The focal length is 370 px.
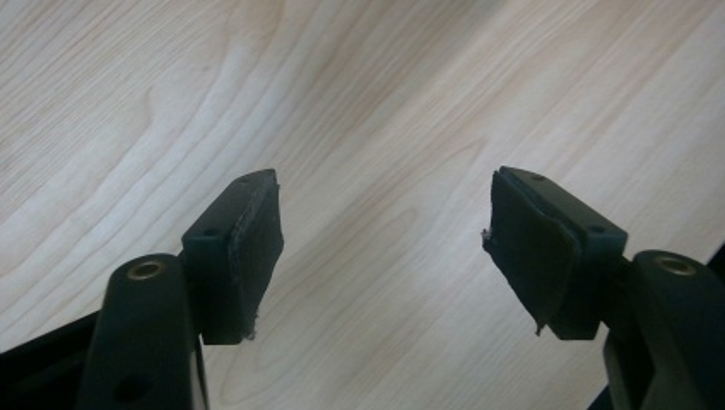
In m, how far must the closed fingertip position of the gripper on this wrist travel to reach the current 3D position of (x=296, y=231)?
0.080

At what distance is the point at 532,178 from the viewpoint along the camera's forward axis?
9.9 centimetres

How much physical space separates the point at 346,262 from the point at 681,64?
0.203 m

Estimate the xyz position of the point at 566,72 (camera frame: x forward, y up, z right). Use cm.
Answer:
(19.0, 6.8, 10.5)

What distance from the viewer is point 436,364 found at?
0.176 m

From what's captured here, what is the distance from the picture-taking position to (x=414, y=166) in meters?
0.182

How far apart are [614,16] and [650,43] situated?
0.024 meters

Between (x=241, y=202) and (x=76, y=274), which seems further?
(x=76, y=274)

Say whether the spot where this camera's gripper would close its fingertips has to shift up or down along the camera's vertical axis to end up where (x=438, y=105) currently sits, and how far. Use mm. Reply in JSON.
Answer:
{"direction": "up", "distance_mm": 45}

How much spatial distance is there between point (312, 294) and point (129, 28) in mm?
157

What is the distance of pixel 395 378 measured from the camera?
0.174 metres

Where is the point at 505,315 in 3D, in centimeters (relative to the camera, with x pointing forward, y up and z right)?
(17.9, -5.3, 6.9)

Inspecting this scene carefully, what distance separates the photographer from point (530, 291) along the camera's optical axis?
0.299ft

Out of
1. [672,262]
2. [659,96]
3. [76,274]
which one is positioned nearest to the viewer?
[672,262]

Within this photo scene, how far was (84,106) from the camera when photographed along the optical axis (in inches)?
6.92

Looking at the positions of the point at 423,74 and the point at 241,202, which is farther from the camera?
the point at 423,74

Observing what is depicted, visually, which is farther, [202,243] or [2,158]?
[2,158]

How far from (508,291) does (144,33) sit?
0.714 feet

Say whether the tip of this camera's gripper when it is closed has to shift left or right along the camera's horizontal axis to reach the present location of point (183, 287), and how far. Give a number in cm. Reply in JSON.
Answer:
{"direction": "left", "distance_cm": 3.8}

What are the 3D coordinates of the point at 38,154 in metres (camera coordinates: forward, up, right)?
(0.173, 0.024, -0.152)

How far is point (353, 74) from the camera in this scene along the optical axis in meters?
0.184

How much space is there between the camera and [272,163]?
178 millimetres

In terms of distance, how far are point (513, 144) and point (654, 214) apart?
8.0 cm

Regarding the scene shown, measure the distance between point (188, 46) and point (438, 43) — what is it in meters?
0.124

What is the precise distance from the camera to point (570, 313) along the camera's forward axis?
3.08 inches

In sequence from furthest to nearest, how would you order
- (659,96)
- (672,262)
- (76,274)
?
(659,96)
(76,274)
(672,262)

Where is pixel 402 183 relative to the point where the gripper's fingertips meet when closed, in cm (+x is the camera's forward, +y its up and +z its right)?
(7.3, 0.6, 1.5)
